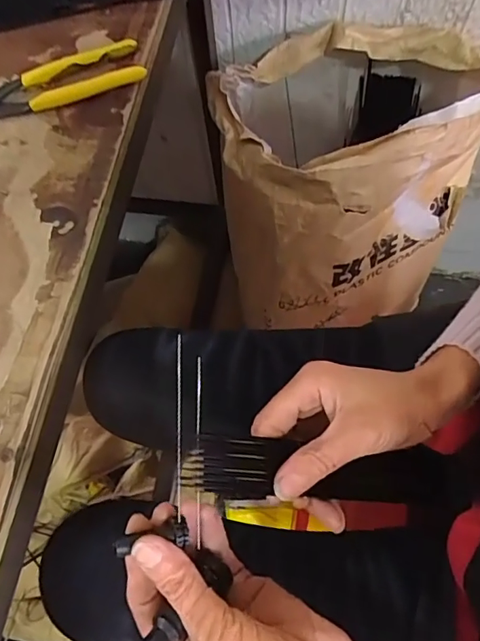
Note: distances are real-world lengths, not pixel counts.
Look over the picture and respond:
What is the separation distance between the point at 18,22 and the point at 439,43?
0.514 meters

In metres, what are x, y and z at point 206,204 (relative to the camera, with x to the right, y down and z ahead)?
(-0.072, -0.247, 1.068)

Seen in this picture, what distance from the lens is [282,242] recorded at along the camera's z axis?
680 mm

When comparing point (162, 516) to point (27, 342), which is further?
point (27, 342)

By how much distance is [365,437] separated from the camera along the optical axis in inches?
11.04

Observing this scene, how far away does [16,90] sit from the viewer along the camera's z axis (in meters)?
0.454

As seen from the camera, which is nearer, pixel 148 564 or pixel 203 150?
pixel 148 564

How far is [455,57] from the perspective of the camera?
0.649 metres

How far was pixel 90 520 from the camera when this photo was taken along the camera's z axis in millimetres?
988

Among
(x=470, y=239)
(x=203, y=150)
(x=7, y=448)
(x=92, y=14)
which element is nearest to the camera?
(x=7, y=448)

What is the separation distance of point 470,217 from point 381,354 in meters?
0.640

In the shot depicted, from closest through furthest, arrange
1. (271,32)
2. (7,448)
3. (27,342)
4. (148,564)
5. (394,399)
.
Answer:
(148,564) < (394,399) < (7,448) < (27,342) < (271,32)

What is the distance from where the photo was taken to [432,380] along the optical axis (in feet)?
1.016

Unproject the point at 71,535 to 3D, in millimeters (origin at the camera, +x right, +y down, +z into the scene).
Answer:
(-345, 440, 974)

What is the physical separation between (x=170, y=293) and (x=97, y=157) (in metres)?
0.748

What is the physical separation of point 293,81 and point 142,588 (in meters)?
0.690

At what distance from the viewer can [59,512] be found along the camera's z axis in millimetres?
984

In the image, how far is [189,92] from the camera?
81.2 centimetres

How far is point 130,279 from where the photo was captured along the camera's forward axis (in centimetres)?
110.6

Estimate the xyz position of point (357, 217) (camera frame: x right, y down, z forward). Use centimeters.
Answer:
(14.6, -12.8, 62.6)

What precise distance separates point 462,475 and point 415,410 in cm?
13.6

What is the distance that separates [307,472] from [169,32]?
672mm
